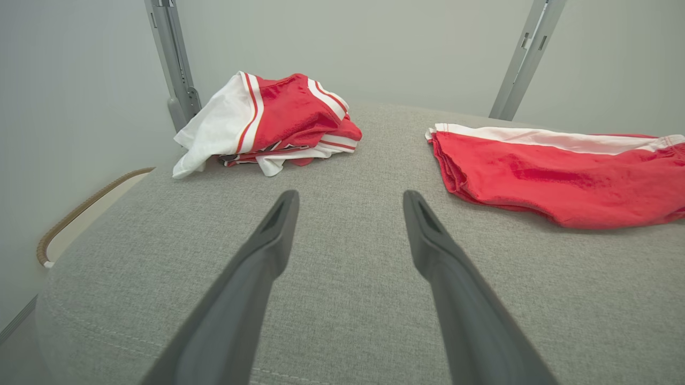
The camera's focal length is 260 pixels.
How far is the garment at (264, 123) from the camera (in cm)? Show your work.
Real size ≈ 19.6 cm
Endpoints: (186, 125), (350, 121)
Size in the image = sqrt((350 - 186)^2 + (125 - 121)^2) = 164 px
Distance from the camera = focal length * real size / size in the image = 260 * 19.6 / 164 = 31.1 cm
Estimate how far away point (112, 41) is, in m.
0.539
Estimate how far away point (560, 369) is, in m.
0.169
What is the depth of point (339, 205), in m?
0.259
